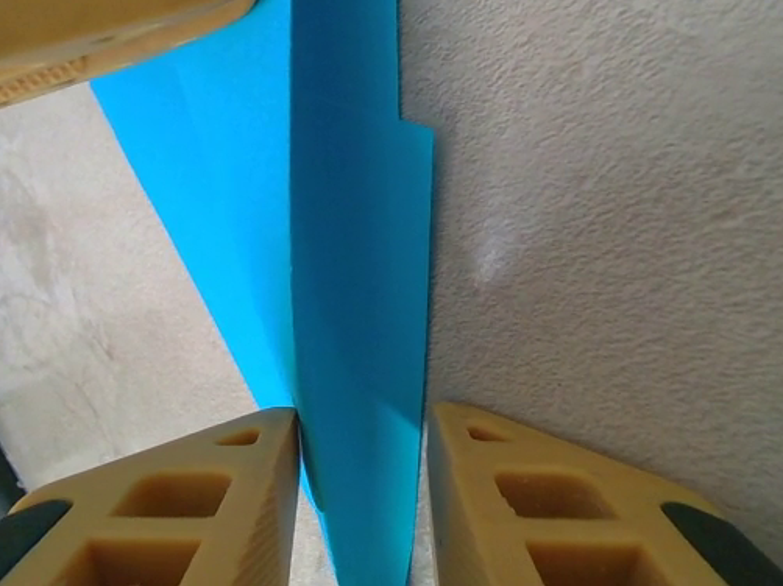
fingertips to the blue paper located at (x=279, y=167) under 0.019 metres? Answer yes or no.

no

